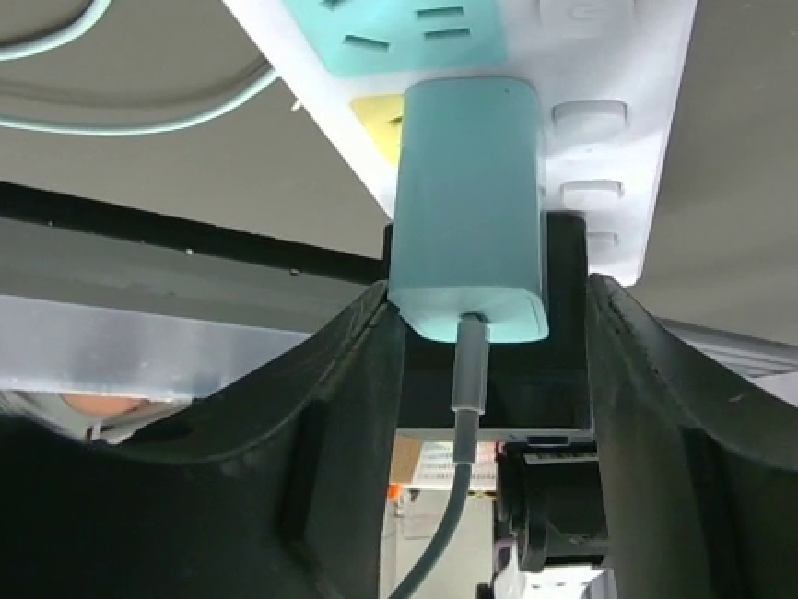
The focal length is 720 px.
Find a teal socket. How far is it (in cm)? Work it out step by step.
Pixel: (402, 8)
Edge pixels: (295, 21), (497, 0)
Size in pixels = sqrt((497 - 295)^2 + (21 - 0)^2) = 203 px
Real size ≈ 3.4 cm
Depth = focal length * real size / size in pixels = 720 * 3.4 / 203 = 12.1 cm
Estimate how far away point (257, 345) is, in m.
0.532
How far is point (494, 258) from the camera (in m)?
0.128
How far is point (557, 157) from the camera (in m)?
0.171
